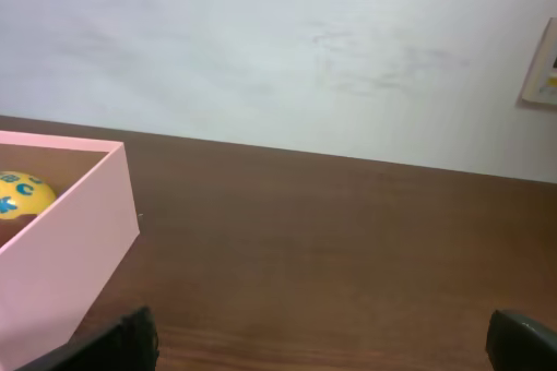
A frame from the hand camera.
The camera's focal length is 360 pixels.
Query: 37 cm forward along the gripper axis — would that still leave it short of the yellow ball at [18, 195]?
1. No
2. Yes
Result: 1. No
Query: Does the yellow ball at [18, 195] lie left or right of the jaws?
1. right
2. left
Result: 2. left
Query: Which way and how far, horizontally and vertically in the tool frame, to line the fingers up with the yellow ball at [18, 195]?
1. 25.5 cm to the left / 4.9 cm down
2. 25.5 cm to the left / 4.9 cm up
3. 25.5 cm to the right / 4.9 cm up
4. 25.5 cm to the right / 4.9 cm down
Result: 1. 25.5 cm to the left / 4.9 cm down
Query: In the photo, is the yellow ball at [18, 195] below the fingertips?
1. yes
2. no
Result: 2. no
